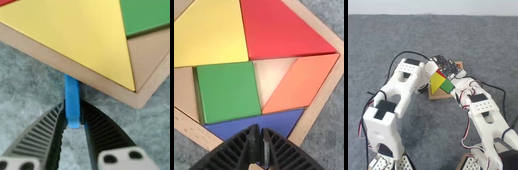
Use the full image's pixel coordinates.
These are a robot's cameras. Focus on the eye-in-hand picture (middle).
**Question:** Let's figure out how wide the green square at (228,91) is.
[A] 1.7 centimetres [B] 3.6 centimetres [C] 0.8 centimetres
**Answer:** [B] 3.6 centimetres

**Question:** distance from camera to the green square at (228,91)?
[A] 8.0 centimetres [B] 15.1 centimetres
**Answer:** [B] 15.1 centimetres

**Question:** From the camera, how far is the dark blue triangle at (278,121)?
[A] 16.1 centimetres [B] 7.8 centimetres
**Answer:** [A] 16.1 centimetres

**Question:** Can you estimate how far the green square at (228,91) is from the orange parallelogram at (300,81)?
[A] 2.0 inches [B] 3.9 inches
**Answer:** [A] 2.0 inches

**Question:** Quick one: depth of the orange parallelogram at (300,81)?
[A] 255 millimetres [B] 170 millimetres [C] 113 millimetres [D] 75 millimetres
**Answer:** [B] 170 millimetres

